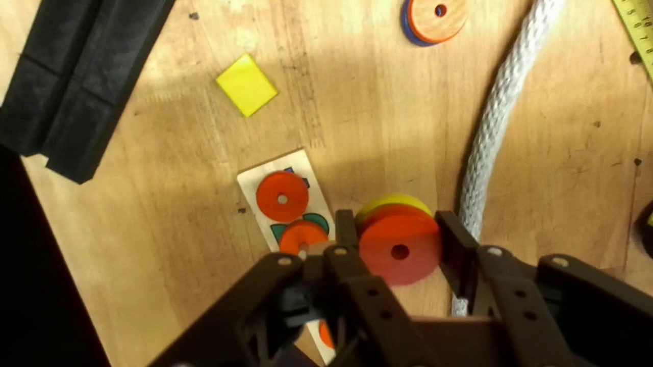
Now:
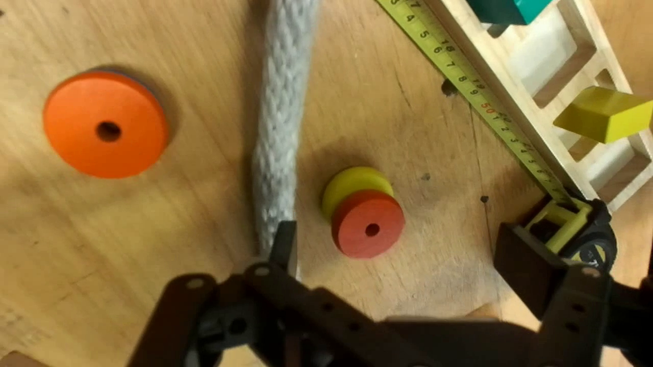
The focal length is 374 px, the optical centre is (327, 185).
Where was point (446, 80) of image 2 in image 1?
[635, 52]
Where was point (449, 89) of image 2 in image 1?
[635, 60]
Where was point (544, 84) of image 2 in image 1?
out of view
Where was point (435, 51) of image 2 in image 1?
[635, 26]
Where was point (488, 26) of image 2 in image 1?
out of view
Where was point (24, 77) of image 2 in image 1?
out of view
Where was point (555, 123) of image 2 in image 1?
out of view
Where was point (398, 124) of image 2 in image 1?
[590, 74]
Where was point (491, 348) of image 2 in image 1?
on the gripper
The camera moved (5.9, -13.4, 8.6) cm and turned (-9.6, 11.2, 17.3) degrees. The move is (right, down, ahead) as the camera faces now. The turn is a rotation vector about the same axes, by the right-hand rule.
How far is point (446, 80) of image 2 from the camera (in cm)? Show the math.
Match in image 1: (635, 52)
Lens distortion: small
Corrected for the turn = (635, 52) rotated by (9.6, -11.2, -17.3) degrees = (492, -77)
Shift in y = -77 - 80 = -157 px
Pixels from centre = -77 - 185 = -262 px
Depth = (focal length * move down - pixels from centre * move ahead) / shift = (374 * (-13.4) - (-262) * 8.6) / (-157) = (-5011.6 - (-2253.2)) / (-157) = -2758.4 / (-157) = 17.6 cm
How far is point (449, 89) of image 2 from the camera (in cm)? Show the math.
Match in image 1: (635, 60)
Lens distortion: small
Corrected for the turn = (635, 60) rotated by (9.6, -11.2, -17.3) degrees = (494, -68)
Shift in y = -68 - 89 = -157 px
Pixels from centre = -68 - 185 = -253 px
Depth = (focal length * move down - pixels from centre * move ahead) / shift = (374 * (-13.4) - (-253) * 8.6) / (-157) = (-5011.6 - (-2175.8)) / (-157) = -2835.8 / (-157) = 18.1 cm
